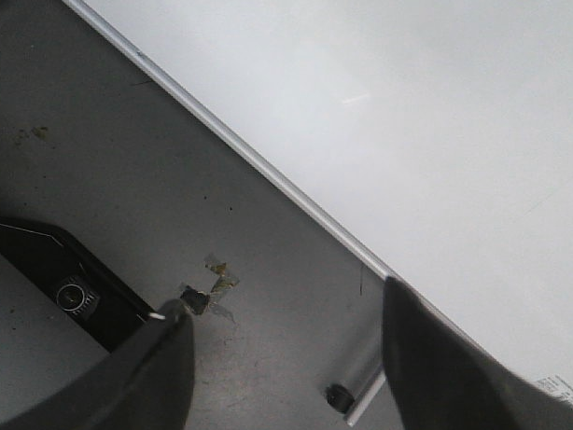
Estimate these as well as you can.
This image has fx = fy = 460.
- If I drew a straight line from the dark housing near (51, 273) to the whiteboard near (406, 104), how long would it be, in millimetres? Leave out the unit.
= 763
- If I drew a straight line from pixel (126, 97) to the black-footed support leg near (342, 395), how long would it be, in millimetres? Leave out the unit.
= 851
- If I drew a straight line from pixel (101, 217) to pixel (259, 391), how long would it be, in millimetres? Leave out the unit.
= 527
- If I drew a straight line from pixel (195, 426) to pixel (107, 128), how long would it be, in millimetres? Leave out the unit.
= 698
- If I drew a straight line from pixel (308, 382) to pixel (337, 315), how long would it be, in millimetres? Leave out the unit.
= 164
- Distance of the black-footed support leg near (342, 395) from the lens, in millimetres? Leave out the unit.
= 1037
